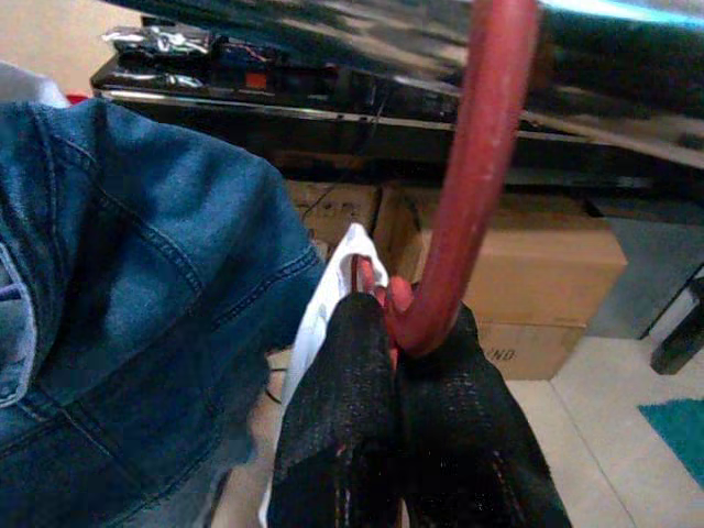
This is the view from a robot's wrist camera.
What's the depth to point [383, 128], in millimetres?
approximately 670 millimetres
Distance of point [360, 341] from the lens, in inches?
approximately 2.7 inches
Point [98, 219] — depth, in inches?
approximately 8.0 inches
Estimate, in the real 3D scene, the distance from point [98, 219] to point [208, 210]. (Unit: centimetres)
approximately 5.9 centimetres
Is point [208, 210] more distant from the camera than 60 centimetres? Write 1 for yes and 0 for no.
0
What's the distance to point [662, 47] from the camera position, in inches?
approximately 2.6 inches
